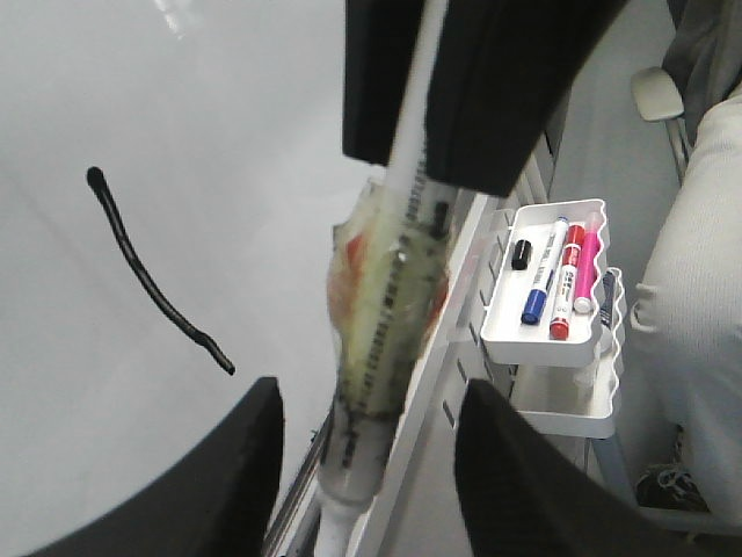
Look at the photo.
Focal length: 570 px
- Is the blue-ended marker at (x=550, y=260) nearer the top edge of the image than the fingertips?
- Yes.
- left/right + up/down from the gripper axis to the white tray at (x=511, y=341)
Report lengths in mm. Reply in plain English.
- To center the white tray at (x=511, y=341) on the tool axis, the gripper moves 116 millimetres right and 152 millimetres down.
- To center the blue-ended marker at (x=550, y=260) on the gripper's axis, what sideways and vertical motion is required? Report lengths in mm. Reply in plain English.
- Aligning the claw with the blue-ended marker at (x=550, y=260) in the tool frame takes 170 millimetres right and 118 millimetres down.
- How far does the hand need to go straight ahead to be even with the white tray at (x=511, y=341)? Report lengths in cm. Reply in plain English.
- The approach-axis offset between the TCP and the white tray at (x=511, y=341) is 30.3 centimetres.
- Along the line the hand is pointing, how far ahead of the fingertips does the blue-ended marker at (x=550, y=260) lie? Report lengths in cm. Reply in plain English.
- Ignoring sideways offset, the blue-ended marker at (x=550, y=260) is ahead of the fingertips along the approach axis by 39.3 centimetres.
